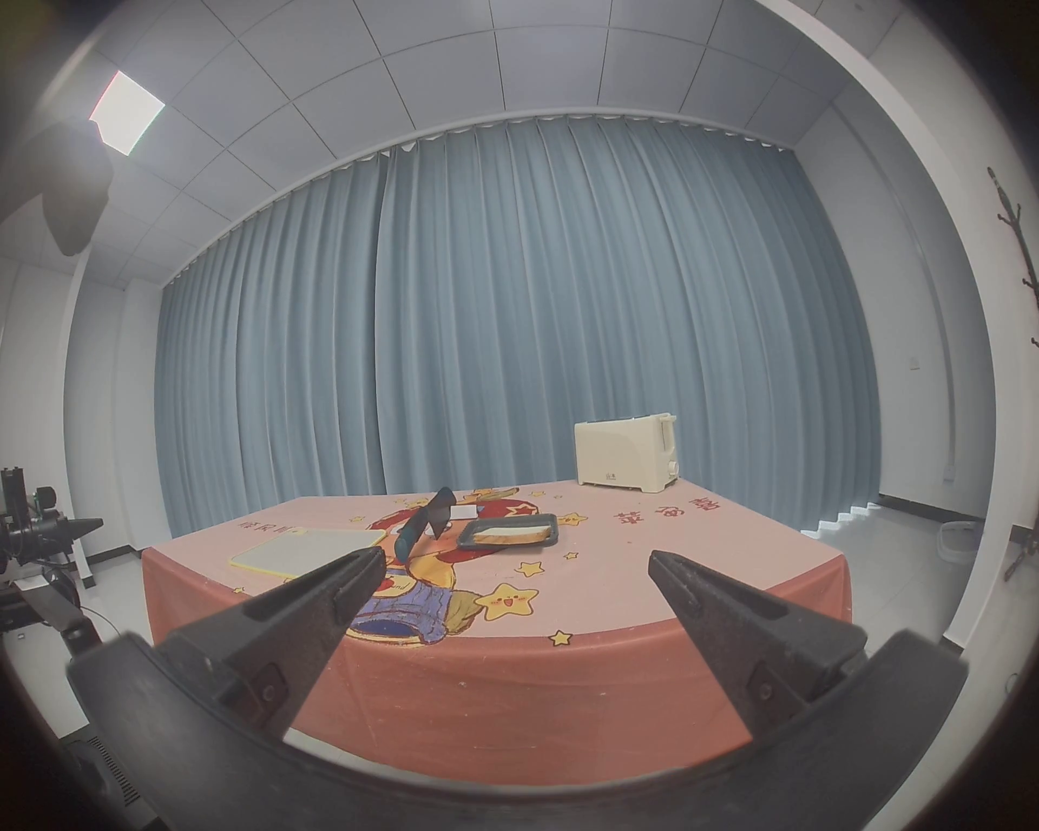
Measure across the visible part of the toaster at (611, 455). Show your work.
Actual size ≈ 23.4 cm
Endpoints: (576, 458), (675, 451)
Apparent size = sqrt((675 - 576)^2 + (458 - 451)^2) = 99 px
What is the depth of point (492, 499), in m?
0.67
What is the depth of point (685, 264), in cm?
122.2
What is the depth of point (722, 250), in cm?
120.1
